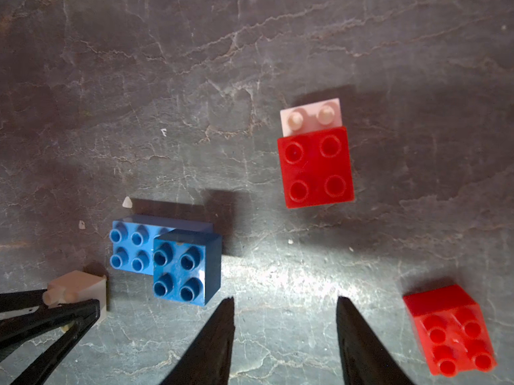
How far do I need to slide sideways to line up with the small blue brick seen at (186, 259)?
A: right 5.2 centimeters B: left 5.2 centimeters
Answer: B
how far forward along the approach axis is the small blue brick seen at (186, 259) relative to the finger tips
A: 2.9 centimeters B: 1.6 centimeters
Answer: A
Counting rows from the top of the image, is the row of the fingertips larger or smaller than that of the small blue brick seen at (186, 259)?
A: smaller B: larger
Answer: B
